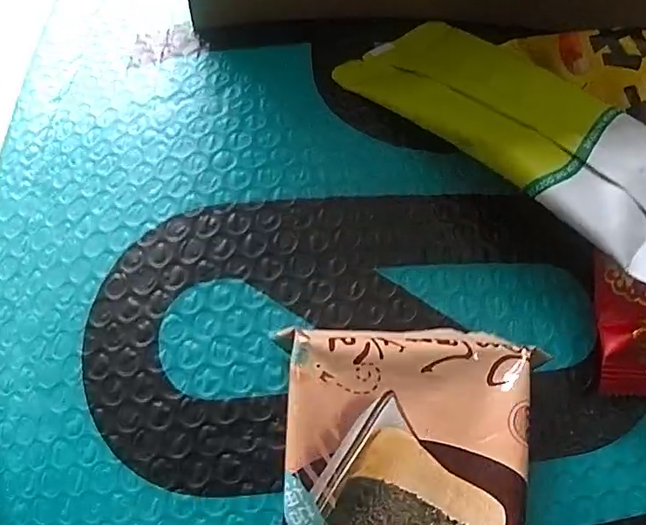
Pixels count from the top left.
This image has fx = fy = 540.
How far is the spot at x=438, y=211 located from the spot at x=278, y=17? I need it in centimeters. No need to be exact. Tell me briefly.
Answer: The distance of the spot at x=438, y=211 from the spot at x=278, y=17 is about 10 cm.
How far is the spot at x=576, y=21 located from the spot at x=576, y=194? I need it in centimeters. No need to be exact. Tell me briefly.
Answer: The distance of the spot at x=576, y=21 from the spot at x=576, y=194 is about 11 cm.
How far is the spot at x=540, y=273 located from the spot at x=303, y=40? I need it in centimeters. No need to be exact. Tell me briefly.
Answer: The distance of the spot at x=540, y=273 from the spot at x=303, y=40 is about 12 cm.
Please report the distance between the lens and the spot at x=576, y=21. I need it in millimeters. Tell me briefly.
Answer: The camera is separated from the spot at x=576, y=21 by 190 mm.
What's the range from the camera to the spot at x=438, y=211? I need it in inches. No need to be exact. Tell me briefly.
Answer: The camera is separated from the spot at x=438, y=211 by 6 in.
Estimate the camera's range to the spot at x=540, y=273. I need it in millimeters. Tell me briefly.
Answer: The spot at x=540, y=273 is at a depth of 148 mm.
